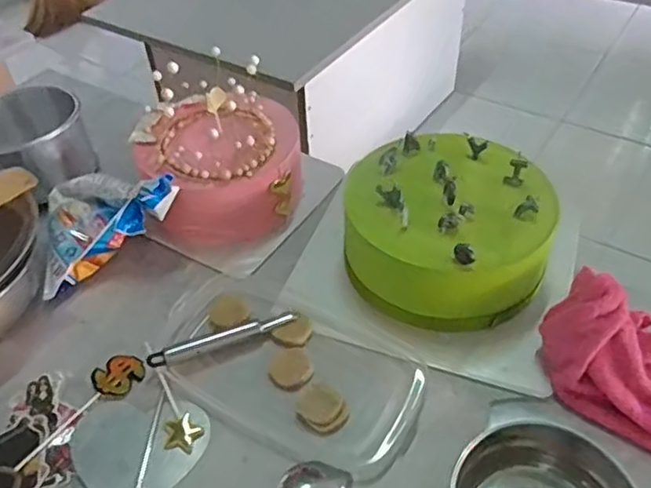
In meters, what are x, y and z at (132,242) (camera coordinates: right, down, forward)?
(-0.210, -0.001, 0.682)

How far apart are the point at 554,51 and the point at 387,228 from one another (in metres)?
1.654

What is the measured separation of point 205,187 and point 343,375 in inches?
9.07

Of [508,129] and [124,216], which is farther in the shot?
[508,129]

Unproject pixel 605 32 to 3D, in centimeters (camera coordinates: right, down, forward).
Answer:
(92.0, -69.6, 206.4)

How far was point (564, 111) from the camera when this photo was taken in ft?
5.661

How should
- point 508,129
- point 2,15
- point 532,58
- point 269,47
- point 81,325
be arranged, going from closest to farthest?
point 81,325
point 269,47
point 508,129
point 532,58
point 2,15

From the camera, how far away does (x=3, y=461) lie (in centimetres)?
51.2

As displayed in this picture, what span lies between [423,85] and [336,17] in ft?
0.924

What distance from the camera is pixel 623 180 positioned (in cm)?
150.8

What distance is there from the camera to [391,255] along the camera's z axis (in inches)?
22.38

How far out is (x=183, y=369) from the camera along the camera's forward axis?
0.556 m

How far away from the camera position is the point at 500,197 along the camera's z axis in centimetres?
59.3

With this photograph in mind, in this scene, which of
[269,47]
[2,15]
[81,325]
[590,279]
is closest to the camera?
[590,279]

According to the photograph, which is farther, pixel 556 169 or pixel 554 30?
pixel 554 30

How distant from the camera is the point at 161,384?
1.791 feet

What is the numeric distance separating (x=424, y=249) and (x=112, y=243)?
0.311m

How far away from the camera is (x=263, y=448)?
0.510 m

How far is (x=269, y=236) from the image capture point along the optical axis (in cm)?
68.7

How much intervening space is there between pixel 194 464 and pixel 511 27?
194.8 cm

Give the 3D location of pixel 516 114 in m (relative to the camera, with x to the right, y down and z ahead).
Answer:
(0.523, -0.353, 1.716)

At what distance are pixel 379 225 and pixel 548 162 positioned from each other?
114.1cm

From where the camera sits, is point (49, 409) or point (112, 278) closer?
point (49, 409)
